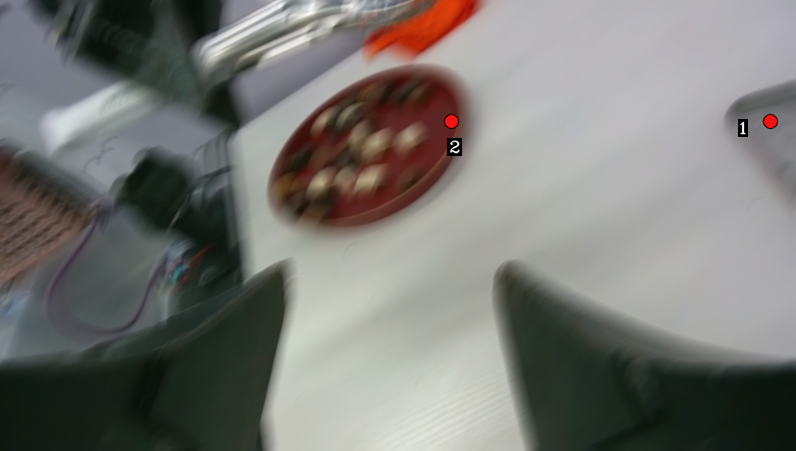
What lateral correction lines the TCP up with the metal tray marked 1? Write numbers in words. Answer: Right by three hundred thirty-four millimetres.
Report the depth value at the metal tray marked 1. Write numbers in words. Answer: Three hundred fifty-eight millimetres.
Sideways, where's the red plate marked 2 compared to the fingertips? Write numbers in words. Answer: Right by seventy-five millimetres.
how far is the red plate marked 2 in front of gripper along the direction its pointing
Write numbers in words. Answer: Three hundred seventy millimetres.
